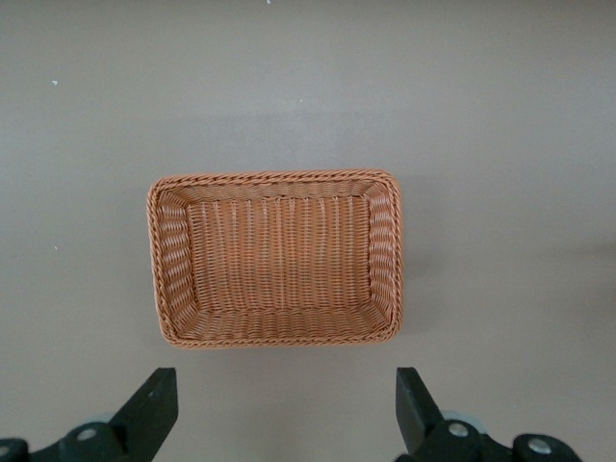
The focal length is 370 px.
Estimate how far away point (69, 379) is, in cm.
58.1
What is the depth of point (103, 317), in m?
0.57
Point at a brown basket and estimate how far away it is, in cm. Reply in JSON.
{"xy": [272, 259], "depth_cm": 56.2}
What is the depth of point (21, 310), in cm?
57.0
